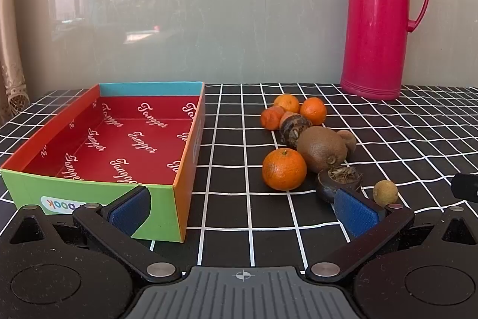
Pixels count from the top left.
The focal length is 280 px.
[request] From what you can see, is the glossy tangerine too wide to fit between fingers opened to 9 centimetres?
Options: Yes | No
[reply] No
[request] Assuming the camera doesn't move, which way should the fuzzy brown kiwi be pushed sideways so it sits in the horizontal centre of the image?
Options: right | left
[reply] left
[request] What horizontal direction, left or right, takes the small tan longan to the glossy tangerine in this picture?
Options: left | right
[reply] left
